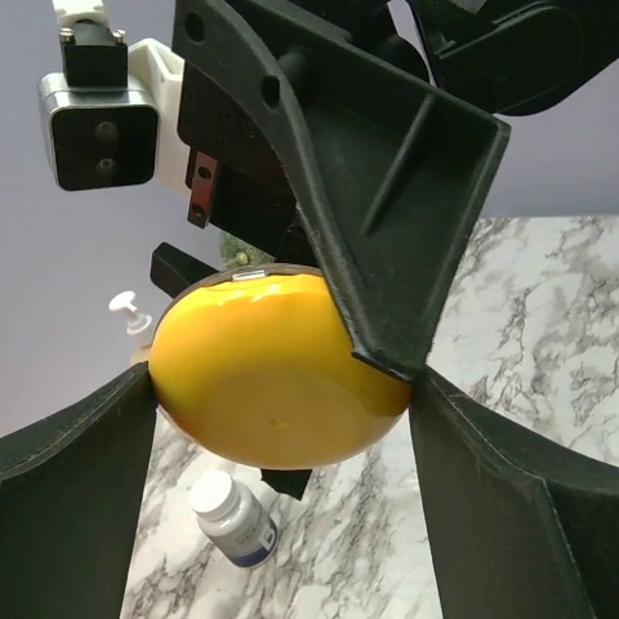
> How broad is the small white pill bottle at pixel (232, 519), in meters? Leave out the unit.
0.049
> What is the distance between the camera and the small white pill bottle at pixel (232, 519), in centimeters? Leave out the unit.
40.8
